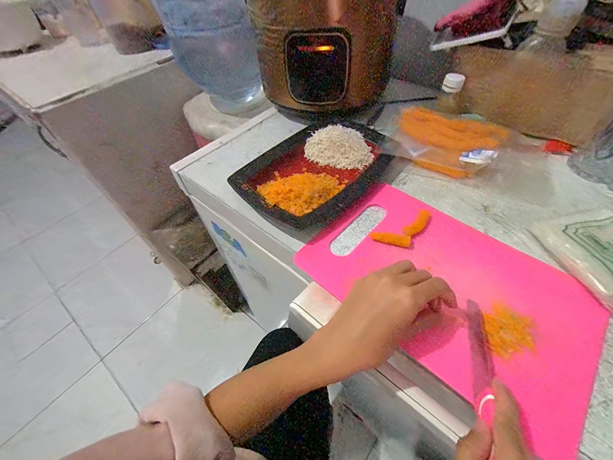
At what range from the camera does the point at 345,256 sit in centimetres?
33.5

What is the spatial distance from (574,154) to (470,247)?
0.27 metres

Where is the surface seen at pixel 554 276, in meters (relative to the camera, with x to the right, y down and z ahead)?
(0.277, 0.052, 0.298)

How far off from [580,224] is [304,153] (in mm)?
380

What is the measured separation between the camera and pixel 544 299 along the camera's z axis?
29.1cm

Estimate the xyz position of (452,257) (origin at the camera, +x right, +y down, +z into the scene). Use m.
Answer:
(0.180, 0.034, 0.329)

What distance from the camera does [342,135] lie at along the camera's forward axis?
43.6 cm

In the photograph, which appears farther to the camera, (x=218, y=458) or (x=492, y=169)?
(x=492, y=169)

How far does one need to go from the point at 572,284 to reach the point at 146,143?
0.84 metres

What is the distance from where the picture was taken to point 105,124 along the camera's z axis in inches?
20.46

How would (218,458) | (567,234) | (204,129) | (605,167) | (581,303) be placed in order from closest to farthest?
(218,458)
(581,303)
(567,234)
(605,167)
(204,129)

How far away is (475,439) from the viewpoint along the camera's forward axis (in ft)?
0.62

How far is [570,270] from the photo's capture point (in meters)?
0.29

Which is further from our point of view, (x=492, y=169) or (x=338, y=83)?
(x=338, y=83)

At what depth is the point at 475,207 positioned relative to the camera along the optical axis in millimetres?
375

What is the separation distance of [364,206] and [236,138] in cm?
29.0

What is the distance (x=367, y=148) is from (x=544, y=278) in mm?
287

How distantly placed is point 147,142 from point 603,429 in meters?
0.87

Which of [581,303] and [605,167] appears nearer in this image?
[581,303]

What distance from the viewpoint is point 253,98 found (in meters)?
0.75

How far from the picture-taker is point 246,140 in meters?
0.51

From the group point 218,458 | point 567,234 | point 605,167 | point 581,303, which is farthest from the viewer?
point 605,167

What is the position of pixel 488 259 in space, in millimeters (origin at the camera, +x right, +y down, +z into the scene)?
(222, 36, 326)
